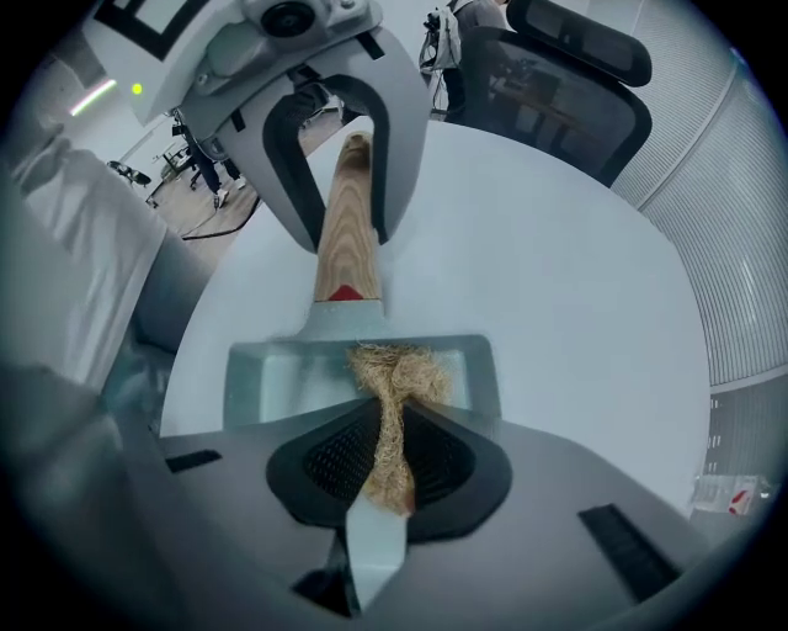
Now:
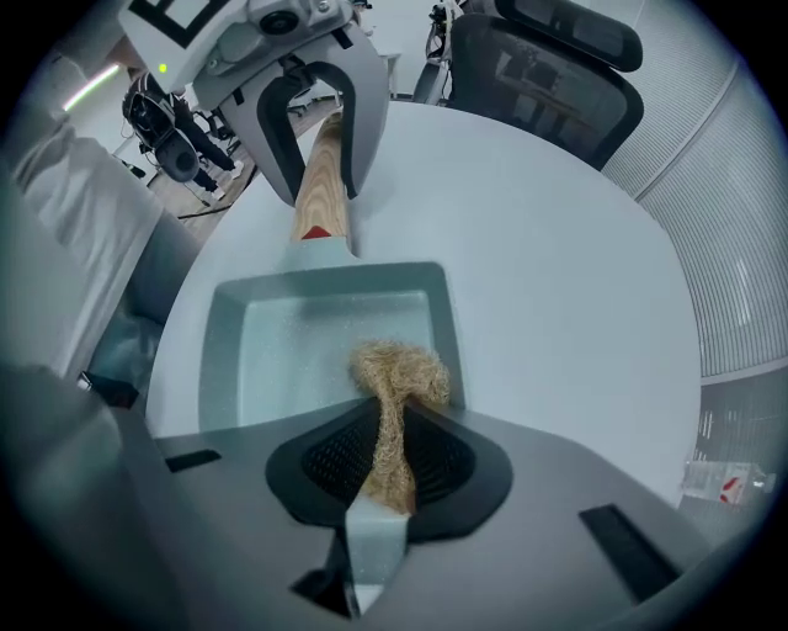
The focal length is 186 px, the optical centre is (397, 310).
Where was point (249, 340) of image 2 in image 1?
[271, 399]
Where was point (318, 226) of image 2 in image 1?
[347, 285]
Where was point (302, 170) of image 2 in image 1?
[321, 211]
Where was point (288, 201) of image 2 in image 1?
[306, 246]
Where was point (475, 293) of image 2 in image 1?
[508, 348]
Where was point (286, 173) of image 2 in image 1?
[304, 215]
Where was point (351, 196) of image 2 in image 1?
[382, 242]
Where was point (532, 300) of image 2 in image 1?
[560, 349]
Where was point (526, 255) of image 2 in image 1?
[554, 300]
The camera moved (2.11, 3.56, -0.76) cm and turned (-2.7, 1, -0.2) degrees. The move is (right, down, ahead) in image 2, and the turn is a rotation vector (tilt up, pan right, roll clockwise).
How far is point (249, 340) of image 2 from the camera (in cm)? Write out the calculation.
Same point in image 1: (271, 399)
Lens distortion: too large to triangulate
Estimated depth: about 12.2 cm
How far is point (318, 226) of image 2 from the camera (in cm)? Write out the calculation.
Same point in image 1: (347, 285)
Lens distortion: too large to triangulate
Estimated depth: about 10.9 cm
